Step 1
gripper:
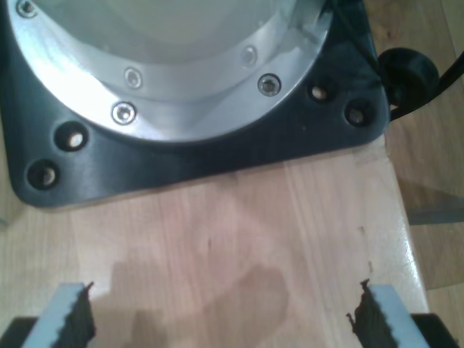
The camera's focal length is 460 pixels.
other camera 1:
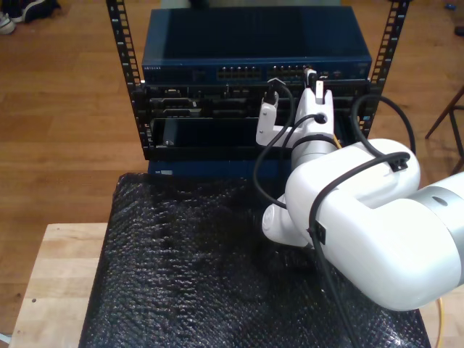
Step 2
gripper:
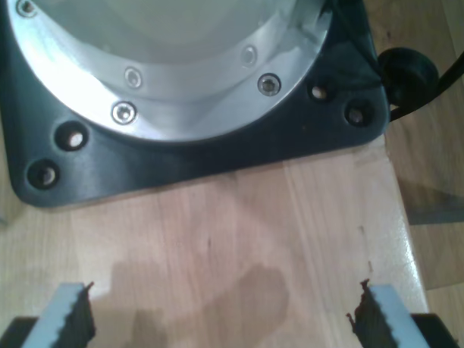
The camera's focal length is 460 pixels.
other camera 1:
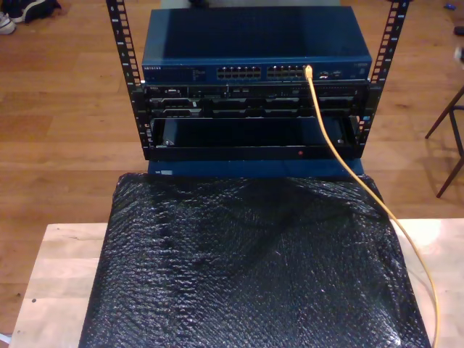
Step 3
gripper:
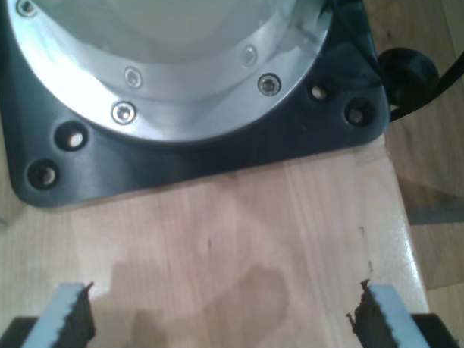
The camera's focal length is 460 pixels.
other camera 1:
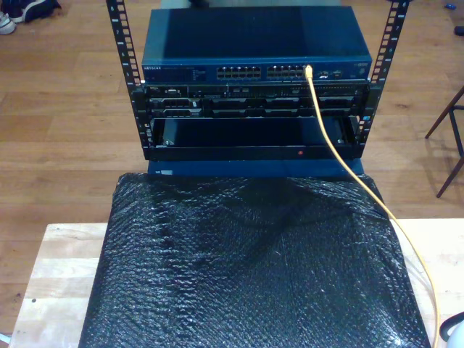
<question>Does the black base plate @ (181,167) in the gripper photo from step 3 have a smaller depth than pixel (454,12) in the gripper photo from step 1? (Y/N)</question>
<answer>Y</answer>
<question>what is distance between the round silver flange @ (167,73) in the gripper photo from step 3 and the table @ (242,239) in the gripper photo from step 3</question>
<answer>0.068 m</answer>
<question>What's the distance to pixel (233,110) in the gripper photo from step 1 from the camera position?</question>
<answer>0.168 m</answer>
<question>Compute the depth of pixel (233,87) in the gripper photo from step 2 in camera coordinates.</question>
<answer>0.169 m</answer>
